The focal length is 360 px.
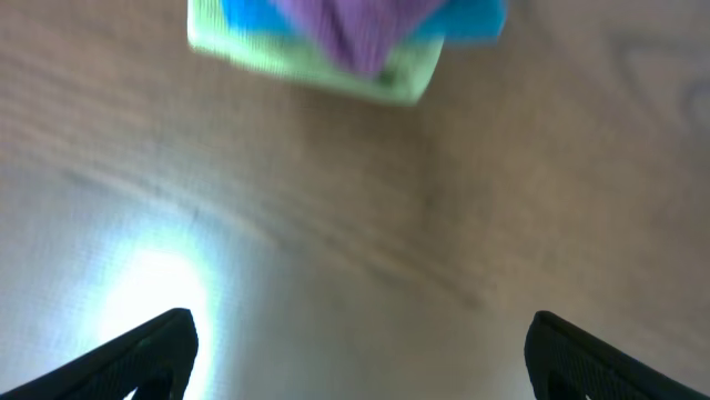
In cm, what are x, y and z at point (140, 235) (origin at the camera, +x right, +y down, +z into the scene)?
(-14.2, 2.2, 23.4)

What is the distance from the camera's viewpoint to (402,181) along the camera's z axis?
0.893 feet

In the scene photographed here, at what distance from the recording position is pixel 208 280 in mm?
250

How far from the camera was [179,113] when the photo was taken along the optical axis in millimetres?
228

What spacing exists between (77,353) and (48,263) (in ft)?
0.210

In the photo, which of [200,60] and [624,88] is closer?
[200,60]

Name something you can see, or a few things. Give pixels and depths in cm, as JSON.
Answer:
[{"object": "purple cloth", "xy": [355, 27], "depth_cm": 15.1}]

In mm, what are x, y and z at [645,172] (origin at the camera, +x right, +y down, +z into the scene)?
(264, -26, 328)

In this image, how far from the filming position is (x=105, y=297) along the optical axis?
0.236 m

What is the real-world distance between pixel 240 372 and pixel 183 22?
9.56 inches

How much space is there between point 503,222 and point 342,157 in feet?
0.483

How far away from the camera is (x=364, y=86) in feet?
0.807

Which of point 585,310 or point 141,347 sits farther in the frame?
point 585,310

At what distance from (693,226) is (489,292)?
232mm

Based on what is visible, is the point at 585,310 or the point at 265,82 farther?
the point at 585,310

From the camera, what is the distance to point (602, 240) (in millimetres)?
329

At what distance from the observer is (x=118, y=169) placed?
22.5 centimetres

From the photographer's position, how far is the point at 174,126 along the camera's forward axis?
0.228 metres
